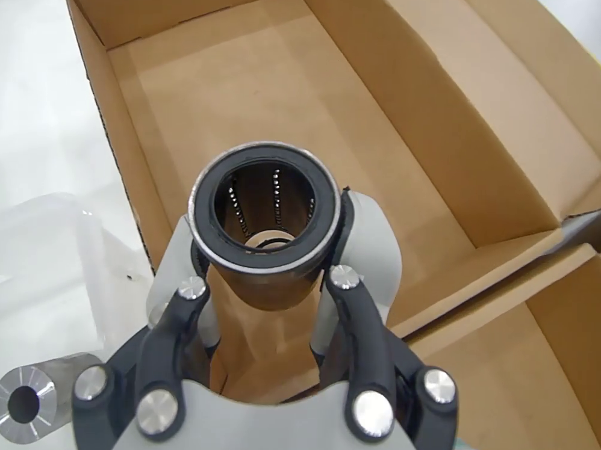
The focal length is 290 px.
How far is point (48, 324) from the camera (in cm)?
19.5
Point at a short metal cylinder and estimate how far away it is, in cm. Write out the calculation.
Location: (21, 405)
Edges: (40, 363), (54, 430)
Apparent size = √((54 - 40)² + (430 - 363)²) = 68 px
Actual size ≈ 3.4 cm
Depth = focal length · actual size / apparent size = 290 · 3.4 / 68 = 14.5 cm
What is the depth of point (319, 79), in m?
0.255
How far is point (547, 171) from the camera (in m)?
0.172
